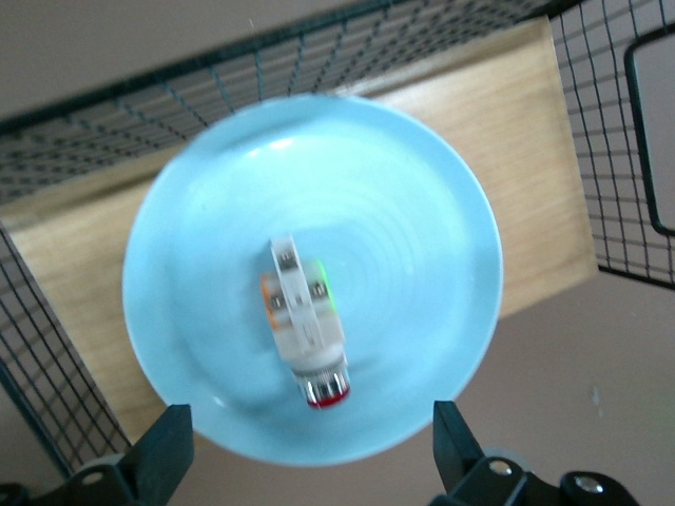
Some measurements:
Question: In the gripper's frame, what is the left/right and up/down move toward the red button at column 307, row 328?
Answer: 0.006m to the left; 0.025m up.

Question: In the gripper's frame, what is the left/right and up/down move toward the plate at column 411, row 201?
Answer: 0.048m to the right; 0.087m up.

Question: How much distance separates the camera from the red button at column 307, row 328?
Answer: 0.196m.

